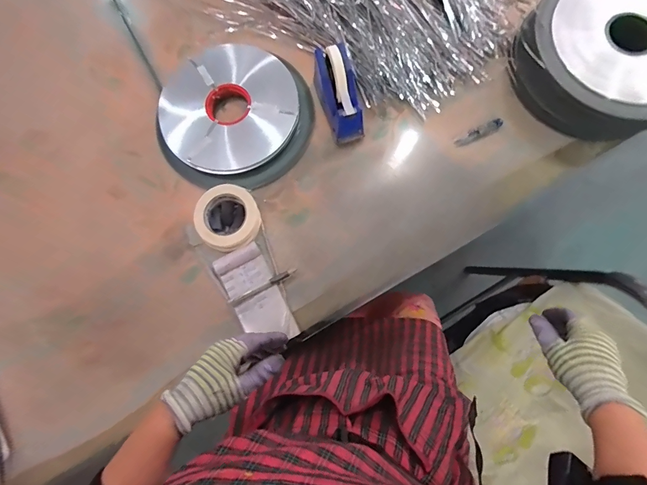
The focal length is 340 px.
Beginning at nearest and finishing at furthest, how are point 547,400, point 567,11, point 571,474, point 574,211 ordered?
1. point 571,474
2. point 567,11
3. point 547,400
4. point 574,211

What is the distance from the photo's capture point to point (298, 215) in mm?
668

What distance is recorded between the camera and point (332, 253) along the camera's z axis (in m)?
0.662

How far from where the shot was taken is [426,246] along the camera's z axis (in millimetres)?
652

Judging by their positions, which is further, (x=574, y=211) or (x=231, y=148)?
(x=574, y=211)

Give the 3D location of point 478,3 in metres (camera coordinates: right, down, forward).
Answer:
(0.306, -0.474, 0.668)

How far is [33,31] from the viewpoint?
74.3cm

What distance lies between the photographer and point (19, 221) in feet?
2.553

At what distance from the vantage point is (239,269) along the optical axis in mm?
616

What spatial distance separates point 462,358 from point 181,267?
2.113 feet

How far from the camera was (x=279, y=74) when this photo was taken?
654mm

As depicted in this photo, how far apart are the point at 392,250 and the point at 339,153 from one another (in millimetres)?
223

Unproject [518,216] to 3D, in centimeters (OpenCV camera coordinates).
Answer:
(74.0, -10.0, 127.9)

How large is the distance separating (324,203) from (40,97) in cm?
92.1

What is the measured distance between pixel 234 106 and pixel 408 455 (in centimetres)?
68.5

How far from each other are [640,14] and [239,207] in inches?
30.75

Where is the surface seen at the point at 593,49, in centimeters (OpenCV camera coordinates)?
(48.5, -34.6, 60.5)

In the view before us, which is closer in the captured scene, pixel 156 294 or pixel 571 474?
pixel 571 474

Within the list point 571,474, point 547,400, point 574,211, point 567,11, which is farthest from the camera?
point 574,211

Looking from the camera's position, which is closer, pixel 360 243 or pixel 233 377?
pixel 233 377

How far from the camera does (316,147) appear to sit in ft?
2.228

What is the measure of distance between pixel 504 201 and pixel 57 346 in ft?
2.901

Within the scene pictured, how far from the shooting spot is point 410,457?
376mm
